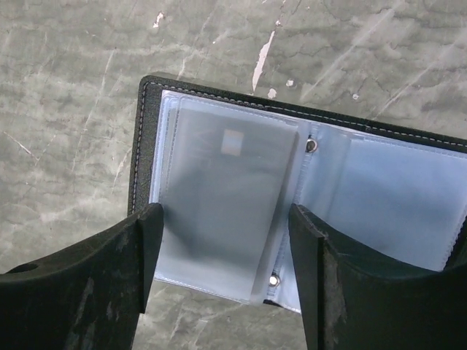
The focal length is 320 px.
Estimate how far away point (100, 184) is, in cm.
16.3
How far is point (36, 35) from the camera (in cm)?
14.5
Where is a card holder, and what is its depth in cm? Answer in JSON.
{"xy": [239, 154], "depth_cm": 14.3}
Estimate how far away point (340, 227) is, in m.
0.15
